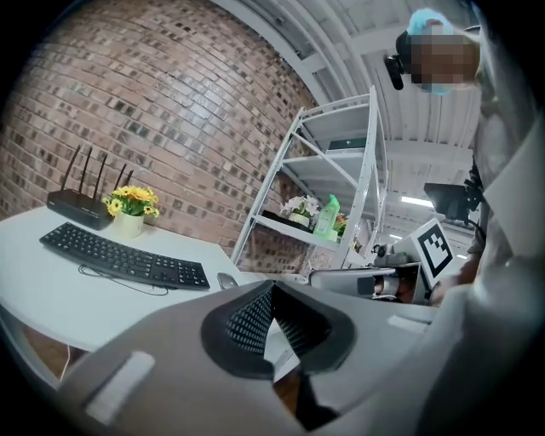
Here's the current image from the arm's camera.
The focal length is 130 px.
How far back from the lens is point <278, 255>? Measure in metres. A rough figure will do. ~1.15 m.
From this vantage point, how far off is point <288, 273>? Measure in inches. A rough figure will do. ~52 in.
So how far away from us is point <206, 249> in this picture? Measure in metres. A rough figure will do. ~0.59 m.
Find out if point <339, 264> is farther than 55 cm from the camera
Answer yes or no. No.
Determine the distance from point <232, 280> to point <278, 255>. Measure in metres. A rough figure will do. ~0.78 m.
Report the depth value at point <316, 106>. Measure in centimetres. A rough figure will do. ~105 cm.
